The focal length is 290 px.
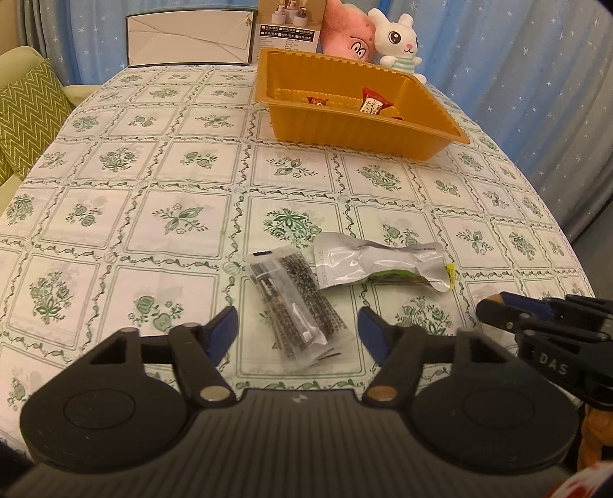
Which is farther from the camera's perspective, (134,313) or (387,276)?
(387,276)

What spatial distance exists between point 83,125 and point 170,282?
0.314 metres

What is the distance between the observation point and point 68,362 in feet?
0.449

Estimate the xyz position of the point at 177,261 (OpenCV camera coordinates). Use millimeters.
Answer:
(-93, 14, 206)

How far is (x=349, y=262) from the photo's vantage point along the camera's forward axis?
0.211 m

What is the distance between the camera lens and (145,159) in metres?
0.273

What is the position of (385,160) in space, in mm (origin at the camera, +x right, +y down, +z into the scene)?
(110, -104, 342)

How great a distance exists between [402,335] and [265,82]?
0.300 m

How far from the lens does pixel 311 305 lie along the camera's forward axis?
180 millimetres

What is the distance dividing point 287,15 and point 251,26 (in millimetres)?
76

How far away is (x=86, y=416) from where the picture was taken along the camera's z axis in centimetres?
4.1

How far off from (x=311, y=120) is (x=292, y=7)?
0.356m

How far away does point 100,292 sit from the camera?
175mm

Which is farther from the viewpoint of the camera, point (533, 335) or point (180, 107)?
point (180, 107)

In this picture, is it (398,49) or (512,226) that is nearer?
(512,226)

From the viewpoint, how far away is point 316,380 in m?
0.169

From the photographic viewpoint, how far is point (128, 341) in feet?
0.254
